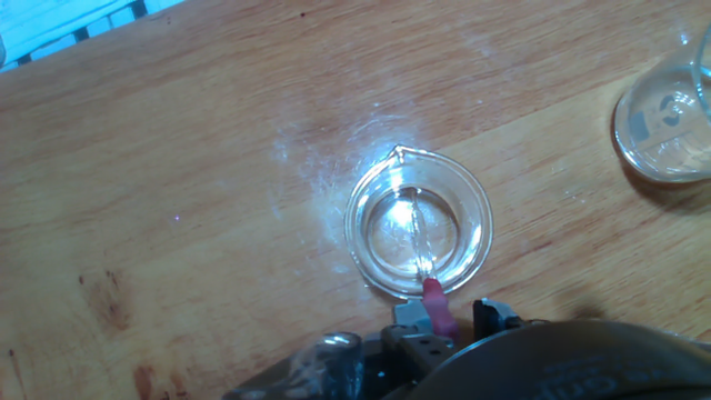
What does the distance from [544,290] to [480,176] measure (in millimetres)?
84

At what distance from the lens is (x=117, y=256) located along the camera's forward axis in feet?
1.111

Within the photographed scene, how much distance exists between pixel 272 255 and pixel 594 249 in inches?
8.20

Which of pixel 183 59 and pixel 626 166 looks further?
pixel 183 59

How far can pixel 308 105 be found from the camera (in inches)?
13.51

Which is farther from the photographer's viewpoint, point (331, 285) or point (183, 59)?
point (183, 59)

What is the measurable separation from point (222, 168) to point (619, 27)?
28.2 cm

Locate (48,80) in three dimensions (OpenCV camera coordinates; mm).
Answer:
(-221, -86, 355)

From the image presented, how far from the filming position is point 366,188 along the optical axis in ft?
1.097

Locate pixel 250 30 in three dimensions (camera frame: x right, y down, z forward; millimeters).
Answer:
(-78, -120, 351)

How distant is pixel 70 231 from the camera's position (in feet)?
1.122

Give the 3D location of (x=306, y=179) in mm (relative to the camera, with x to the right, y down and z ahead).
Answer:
(-38, -16, 337)

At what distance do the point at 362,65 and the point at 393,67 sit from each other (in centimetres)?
2.1

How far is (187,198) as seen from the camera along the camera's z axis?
0.340 metres

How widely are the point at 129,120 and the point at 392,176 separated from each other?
0.609 feet

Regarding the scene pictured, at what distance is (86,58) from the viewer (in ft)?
1.167

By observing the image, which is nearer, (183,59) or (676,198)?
(676,198)

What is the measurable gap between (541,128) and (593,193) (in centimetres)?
5.4

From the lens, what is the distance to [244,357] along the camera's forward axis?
0.327 metres

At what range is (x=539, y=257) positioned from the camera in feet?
1.063

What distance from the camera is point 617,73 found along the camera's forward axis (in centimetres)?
33.4
